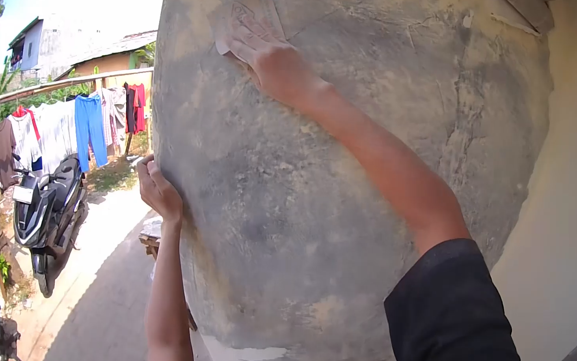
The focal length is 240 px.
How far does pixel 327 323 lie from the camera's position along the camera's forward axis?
1.822 feet

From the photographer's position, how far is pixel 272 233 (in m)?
0.434

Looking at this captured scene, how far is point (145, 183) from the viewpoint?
1.173 ft

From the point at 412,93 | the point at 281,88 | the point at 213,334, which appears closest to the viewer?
the point at 281,88

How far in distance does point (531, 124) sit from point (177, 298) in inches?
29.70

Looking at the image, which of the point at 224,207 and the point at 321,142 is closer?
the point at 321,142

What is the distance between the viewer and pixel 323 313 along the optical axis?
535 mm

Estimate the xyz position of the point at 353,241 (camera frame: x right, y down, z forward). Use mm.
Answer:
(119, 114, 429)

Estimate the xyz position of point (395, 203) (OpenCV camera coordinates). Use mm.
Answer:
(125, 28, 265)

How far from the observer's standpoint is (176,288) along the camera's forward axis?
332 millimetres

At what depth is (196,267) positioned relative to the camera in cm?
49.1

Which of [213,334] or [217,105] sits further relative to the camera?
[213,334]

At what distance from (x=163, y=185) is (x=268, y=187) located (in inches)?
7.00

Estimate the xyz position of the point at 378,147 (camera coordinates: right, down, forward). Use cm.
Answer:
(10.1, -3.8, 25.8)

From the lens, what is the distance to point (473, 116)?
0.323 m

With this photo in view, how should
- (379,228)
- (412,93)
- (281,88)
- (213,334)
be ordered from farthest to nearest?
(213,334), (379,228), (412,93), (281,88)

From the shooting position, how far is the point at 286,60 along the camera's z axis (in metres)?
0.275

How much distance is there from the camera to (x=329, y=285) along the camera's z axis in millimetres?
492

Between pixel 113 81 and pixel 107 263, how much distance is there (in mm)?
2171

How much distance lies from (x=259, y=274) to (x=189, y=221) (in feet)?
0.591

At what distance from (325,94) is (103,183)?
426.3cm

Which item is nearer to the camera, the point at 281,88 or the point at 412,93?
the point at 281,88

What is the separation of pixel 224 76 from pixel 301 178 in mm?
201
